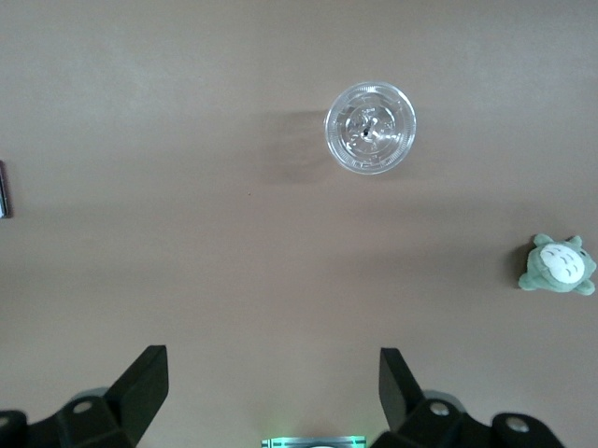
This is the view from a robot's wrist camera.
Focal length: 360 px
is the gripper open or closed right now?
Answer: wide open
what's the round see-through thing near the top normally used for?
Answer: it looks like a clear cup, which is normally used for holding drinks.
What's the z-distance of the plush seen at (559, 266) from the camera? Answer in inches.
Answer: 20.5
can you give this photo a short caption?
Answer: gripper above a mostly bare surface
How far back from the lens is the spot seen at (3, 201)? Answer in inches.
Answer: 21.0
